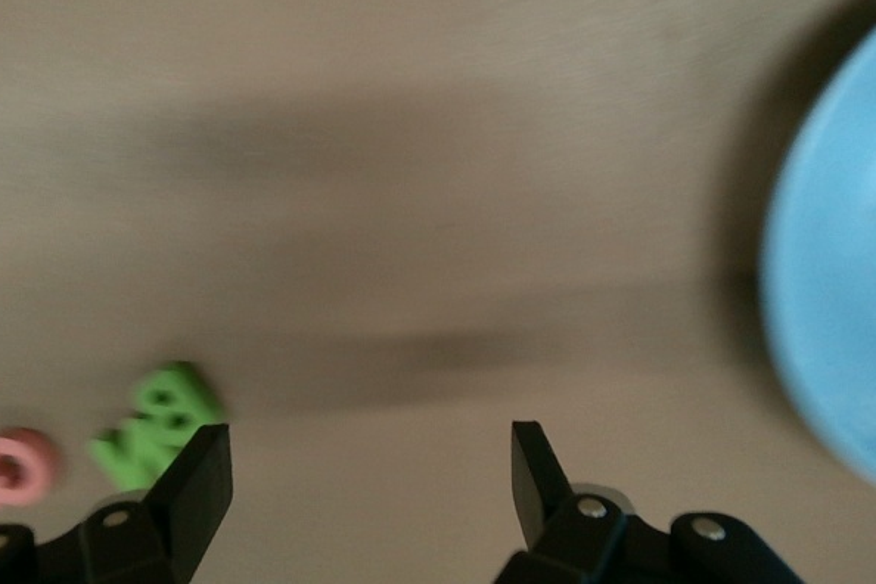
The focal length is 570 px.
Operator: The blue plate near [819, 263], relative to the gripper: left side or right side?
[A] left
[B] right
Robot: B
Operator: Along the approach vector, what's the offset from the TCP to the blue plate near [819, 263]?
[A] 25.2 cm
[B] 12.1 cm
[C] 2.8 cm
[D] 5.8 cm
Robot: C
